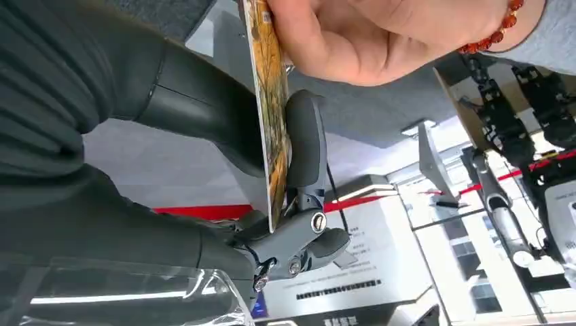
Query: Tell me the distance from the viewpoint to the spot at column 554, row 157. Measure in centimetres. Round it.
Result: Approx. 144 centimetres.
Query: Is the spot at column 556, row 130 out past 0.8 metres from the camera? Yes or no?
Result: Yes.
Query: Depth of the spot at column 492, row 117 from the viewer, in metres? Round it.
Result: Approx. 1.58 metres.
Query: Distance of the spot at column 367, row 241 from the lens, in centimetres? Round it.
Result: Approx. 550 centimetres.
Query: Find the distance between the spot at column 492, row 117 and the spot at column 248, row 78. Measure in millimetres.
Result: Approx. 1337 millimetres.
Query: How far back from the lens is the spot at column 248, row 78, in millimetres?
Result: Approx. 1160 millimetres.
